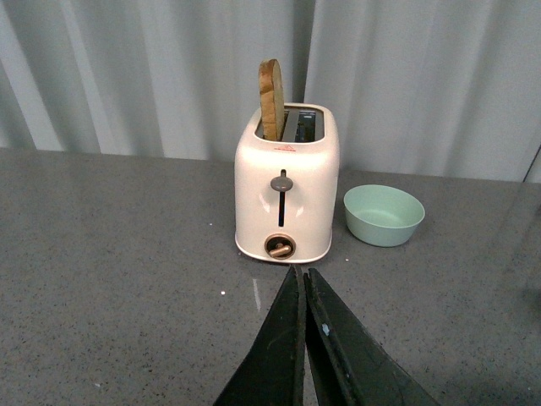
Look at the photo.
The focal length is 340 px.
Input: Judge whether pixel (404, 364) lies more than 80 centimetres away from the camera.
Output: nope
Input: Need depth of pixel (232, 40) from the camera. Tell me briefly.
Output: 61.2 centimetres from the camera.
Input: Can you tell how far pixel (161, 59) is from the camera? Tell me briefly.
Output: Maybe 63.4 centimetres.
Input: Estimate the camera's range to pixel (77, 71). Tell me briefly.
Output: Somewhere near 67.5 centimetres.
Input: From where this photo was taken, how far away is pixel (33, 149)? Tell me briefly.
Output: Around 82.3 centimetres.
